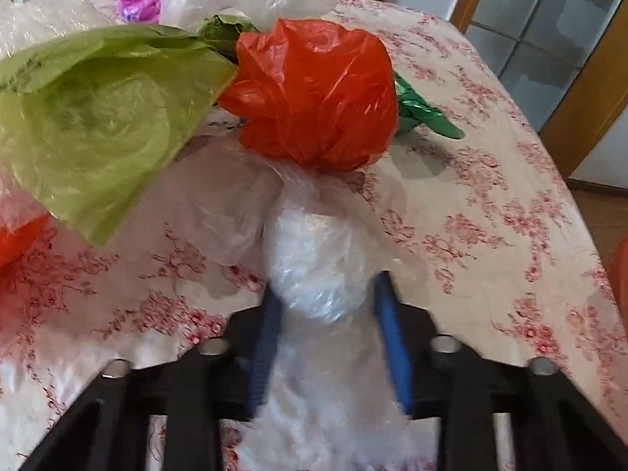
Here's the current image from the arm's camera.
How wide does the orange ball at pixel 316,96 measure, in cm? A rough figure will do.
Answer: 5 centimeters
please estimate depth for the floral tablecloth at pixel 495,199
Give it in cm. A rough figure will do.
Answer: 20 centimeters
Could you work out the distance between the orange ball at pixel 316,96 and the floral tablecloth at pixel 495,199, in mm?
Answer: 156 millimeters
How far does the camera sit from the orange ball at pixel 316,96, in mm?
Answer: 90 millimeters
